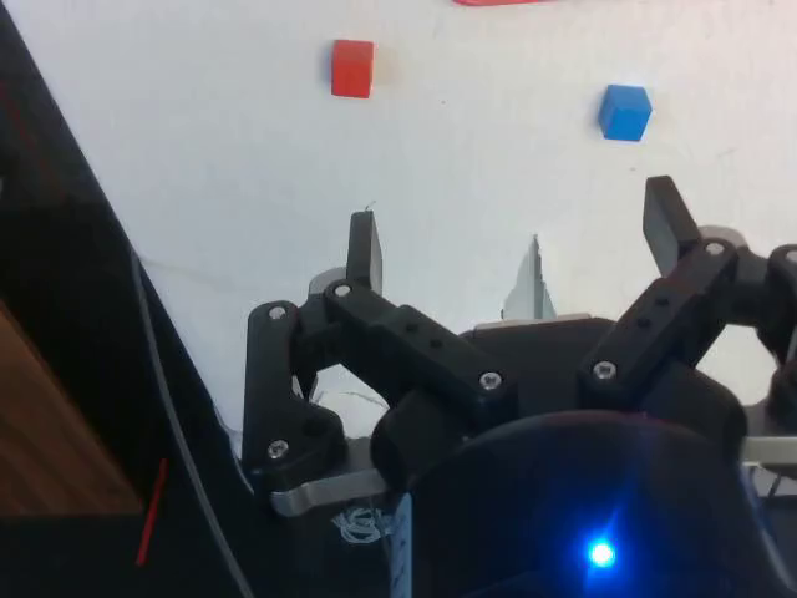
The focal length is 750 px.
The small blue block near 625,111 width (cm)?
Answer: 4.3
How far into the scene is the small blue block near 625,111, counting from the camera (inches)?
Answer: 22.4
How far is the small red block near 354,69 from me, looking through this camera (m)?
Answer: 0.548
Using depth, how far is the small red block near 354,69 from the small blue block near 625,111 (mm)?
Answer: 204
